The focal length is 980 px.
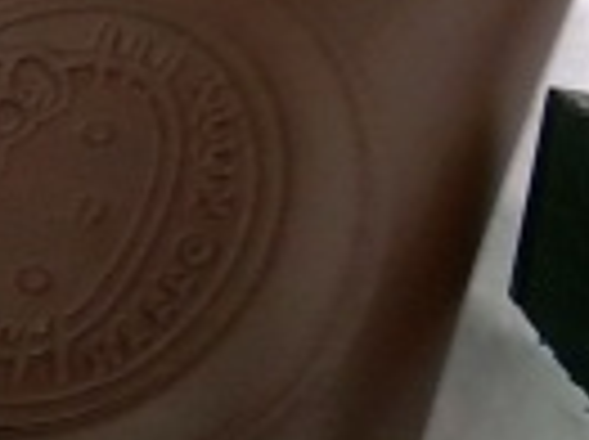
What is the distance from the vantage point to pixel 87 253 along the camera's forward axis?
89mm

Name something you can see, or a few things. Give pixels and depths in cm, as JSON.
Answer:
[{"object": "brown leather pouch", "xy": [128, 222], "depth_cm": 9.0}]

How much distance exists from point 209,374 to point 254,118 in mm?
24

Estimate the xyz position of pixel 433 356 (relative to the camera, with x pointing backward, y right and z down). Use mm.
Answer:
(-92, 12, 12)

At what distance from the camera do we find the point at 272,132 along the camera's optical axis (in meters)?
0.091

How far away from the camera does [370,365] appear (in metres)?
0.085

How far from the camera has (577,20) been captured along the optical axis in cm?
13.1

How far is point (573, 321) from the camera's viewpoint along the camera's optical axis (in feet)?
0.316

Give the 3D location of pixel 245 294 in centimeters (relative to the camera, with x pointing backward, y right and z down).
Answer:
(-8.6, -0.5, 0.6)

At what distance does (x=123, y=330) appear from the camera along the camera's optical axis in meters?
0.086

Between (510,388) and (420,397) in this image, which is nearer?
(420,397)

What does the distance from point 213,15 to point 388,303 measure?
0.107 feet

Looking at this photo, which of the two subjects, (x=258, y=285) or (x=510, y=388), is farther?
(x=510, y=388)

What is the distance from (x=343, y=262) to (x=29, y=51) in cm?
3.9

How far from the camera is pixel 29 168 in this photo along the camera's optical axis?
0.093 meters

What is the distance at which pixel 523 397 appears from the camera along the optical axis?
0.110 meters
